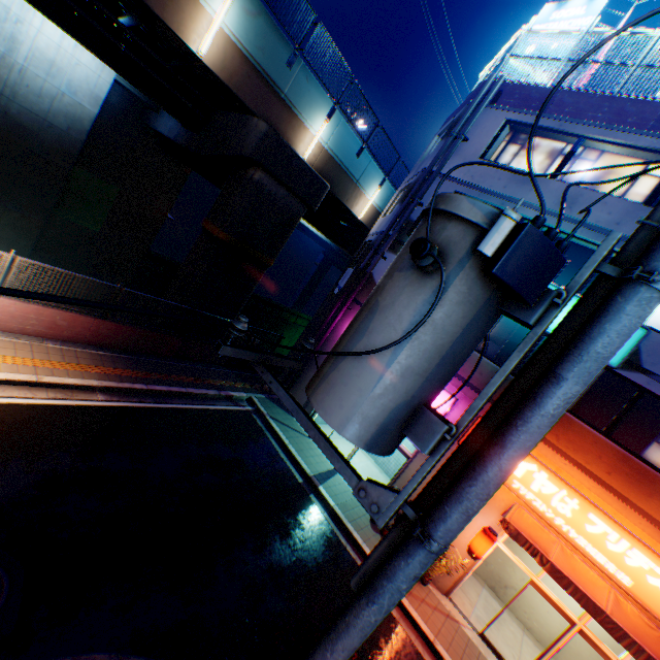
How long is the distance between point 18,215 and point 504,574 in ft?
86.4

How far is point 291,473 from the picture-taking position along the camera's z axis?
11375 millimetres

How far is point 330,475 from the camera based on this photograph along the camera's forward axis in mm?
12305

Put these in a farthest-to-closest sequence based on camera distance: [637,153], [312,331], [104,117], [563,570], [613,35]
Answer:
[104,117] → [312,331] → [637,153] → [563,570] → [613,35]

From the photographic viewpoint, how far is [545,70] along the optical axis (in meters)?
12.0

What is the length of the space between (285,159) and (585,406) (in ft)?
43.2

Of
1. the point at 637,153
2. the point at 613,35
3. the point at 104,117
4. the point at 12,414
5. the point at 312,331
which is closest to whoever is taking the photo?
the point at 613,35

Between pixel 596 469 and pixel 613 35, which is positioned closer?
pixel 613 35

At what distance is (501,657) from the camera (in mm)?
9320

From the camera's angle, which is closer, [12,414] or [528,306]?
[528,306]

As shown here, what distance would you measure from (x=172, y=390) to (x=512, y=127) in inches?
611

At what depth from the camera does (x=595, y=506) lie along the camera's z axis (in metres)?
8.64

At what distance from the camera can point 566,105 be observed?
11.1 m

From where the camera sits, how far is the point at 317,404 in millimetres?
2189

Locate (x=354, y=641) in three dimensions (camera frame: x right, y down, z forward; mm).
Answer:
(150, 1928, 2039)

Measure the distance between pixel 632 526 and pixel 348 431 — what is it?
1097cm

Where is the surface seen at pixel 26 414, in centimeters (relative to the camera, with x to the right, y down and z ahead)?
(-691, 191, 751)

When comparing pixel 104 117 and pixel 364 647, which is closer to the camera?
pixel 364 647

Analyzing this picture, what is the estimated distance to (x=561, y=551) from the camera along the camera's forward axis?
8789 millimetres

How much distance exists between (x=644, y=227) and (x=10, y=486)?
941cm

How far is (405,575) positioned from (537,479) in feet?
31.9

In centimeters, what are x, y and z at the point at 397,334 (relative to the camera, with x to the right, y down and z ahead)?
(41, 3, 199)

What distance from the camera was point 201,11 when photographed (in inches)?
378
